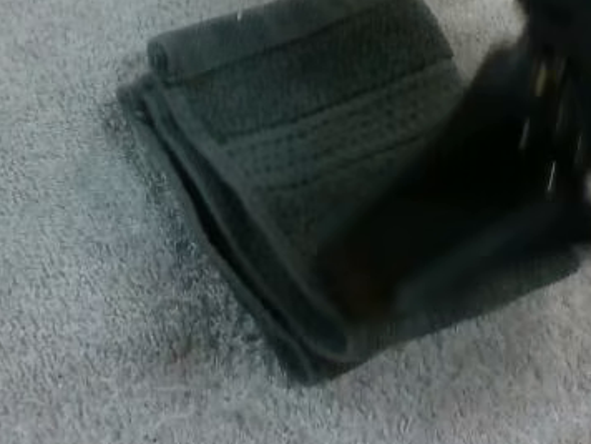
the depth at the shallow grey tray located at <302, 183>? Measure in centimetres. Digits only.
No shallow grey tray visible
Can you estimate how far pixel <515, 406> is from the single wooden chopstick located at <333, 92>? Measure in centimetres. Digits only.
Not found
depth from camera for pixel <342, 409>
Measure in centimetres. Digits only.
35.9
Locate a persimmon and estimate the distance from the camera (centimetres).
No persimmon visible
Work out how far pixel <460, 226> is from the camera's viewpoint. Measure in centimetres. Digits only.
28.8
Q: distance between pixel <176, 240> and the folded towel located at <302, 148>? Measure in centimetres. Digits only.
6.2
